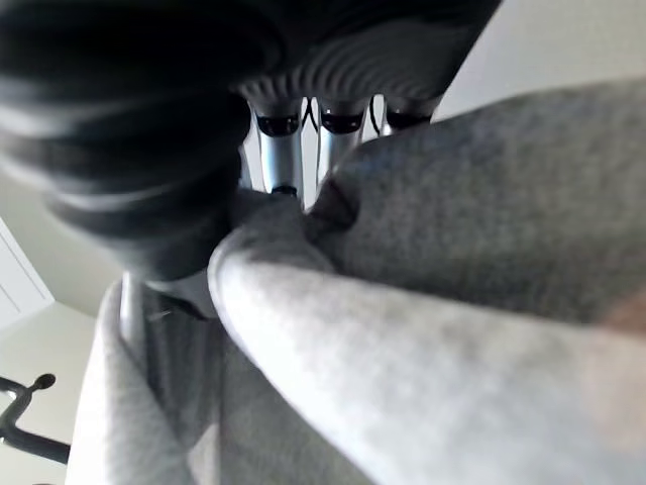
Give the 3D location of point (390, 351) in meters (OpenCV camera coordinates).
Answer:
(0.015, 0.017, 0.059)

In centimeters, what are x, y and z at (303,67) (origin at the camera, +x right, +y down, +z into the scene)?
(-0.1, -4.2, 7.0)

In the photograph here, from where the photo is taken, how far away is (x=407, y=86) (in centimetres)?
8.2

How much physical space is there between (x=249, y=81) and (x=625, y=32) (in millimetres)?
621

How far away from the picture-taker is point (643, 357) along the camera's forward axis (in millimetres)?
48

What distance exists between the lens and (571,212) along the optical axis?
0.285 feet

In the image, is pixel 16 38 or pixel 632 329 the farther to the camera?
pixel 632 329

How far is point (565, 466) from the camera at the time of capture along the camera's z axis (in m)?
0.048

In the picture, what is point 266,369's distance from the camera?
0.076 metres

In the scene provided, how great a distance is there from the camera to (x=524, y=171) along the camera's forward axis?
0.290 feet

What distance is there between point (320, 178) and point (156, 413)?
11.2 cm

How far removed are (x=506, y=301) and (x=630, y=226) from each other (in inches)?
1.36

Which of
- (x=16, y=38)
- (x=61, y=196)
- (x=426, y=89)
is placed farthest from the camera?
(x=426, y=89)

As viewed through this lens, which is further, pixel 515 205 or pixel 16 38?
pixel 515 205

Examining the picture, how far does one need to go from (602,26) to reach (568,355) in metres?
0.614

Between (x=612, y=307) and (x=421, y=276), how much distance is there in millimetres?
45

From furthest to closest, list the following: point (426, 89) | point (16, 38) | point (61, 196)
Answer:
point (426, 89) > point (61, 196) > point (16, 38)

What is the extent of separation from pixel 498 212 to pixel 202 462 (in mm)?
112

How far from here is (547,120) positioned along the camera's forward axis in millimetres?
85

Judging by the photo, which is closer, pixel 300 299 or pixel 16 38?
pixel 16 38

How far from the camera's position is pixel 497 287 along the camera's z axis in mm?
85

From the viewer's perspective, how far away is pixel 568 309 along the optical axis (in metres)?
0.081

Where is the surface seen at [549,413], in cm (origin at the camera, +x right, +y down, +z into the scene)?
(3.7, 2.4, 4.8)
